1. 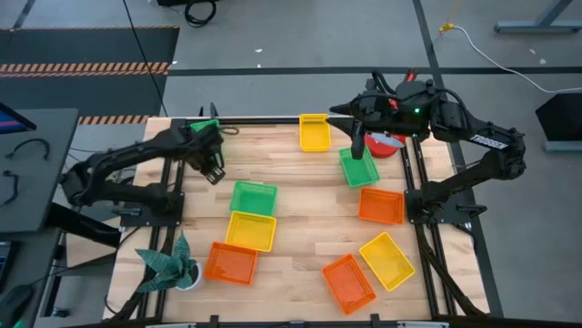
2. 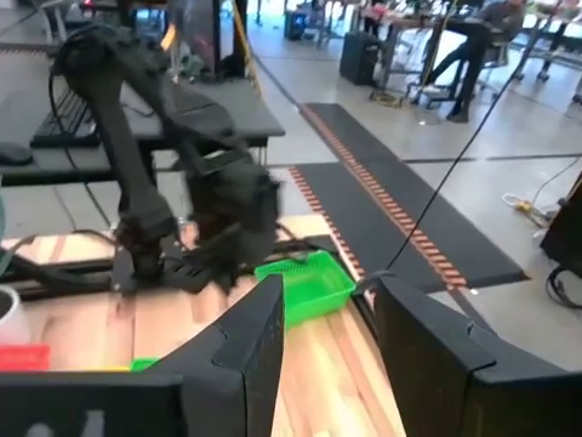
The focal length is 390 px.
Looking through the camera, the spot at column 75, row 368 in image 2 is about 58.1 cm away.
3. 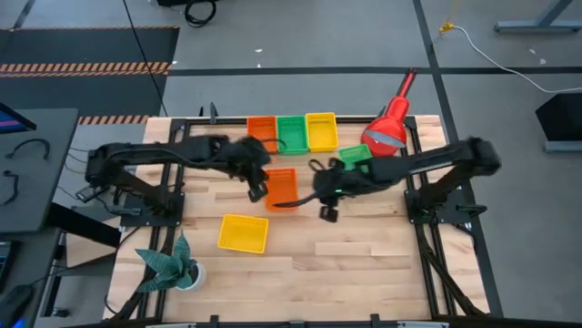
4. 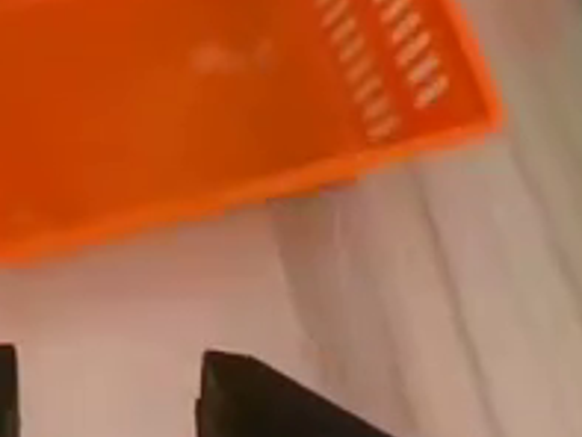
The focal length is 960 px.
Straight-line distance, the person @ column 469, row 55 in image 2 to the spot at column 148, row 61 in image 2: 479.9 cm.
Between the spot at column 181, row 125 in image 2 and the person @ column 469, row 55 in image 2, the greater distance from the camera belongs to the person @ column 469, row 55 in image 2.
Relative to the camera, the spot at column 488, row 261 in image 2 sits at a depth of 230.7 cm.
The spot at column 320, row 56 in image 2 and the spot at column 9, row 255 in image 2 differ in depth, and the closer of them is the spot at column 9, row 255 in image 2.
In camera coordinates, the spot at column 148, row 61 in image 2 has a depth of 49.9 cm.
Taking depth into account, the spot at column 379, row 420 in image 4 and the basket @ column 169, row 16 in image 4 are 14.6 cm apart.
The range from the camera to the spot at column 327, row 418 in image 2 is 55.2 cm.
